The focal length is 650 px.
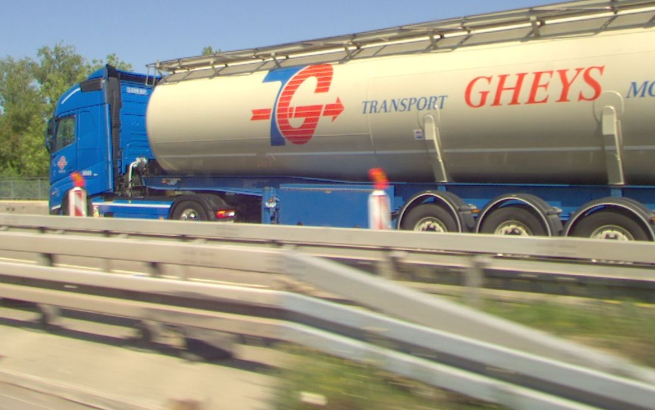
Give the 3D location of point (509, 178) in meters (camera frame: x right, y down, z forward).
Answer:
(2.80, -0.40, 10.15)

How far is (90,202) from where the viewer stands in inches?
597

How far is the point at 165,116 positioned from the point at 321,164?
12.9 feet

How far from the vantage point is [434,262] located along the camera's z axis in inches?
252

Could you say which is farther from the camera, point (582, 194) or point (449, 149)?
point (449, 149)

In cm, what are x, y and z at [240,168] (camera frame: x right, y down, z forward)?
(-177, -71, 1315)

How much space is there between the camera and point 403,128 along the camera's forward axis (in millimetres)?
10447

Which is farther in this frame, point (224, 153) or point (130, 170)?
point (130, 170)

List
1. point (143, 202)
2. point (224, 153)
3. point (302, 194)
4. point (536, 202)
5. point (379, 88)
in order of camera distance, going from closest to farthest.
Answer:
point (536, 202) < point (379, 88) < point (302, 194) < point (224, 153) < point (143, 202)

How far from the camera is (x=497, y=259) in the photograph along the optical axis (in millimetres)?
6282

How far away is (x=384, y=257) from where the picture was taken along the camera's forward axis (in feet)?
21.8

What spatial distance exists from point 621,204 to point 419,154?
3008 millimetres

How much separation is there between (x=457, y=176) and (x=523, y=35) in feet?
7.65

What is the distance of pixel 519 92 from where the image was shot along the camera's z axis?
9.28 meters

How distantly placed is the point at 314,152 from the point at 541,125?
13.3 ft

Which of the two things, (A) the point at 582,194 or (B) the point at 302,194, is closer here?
(A) the point at 582,194

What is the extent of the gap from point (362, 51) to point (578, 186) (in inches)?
163

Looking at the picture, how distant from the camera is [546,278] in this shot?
5.96 metres

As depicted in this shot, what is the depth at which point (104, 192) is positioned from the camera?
14.8 meters

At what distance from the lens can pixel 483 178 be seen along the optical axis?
10.4 m

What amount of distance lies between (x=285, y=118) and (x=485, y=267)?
642 centimetres

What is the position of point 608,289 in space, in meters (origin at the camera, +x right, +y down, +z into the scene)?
(2.43, 0.70, 5.80)

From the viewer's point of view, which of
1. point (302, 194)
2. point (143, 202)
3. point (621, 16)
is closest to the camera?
point (621, 16)
